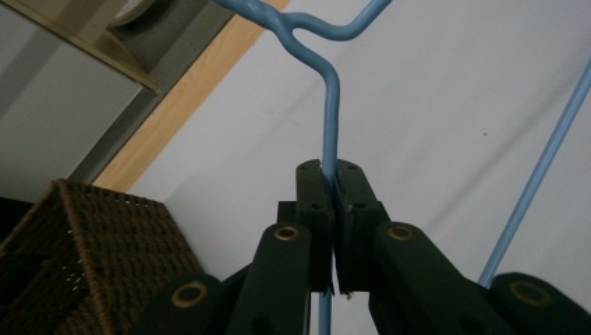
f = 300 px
Which is nearer to us in this shot, the point at (282, 258) or the point at (513, 18)? point at (282, 258)
Estimate the camera's range to the point at (566, 83). Report lengths in inches. 9.1
how far past the point at (52, 249) is the point at (169, 150), depth-wise
Report lengths in inches. 3.4
Pick the nearer of the point at (282, 182) and the point at (463, 80). point at (463, 80)
how far the point at (463, 80) from the point at (52, 249)
Report lengths in inches. 17.0
How far off is the point at (282, 258) from the point at (513, 18) in inches? 12.3
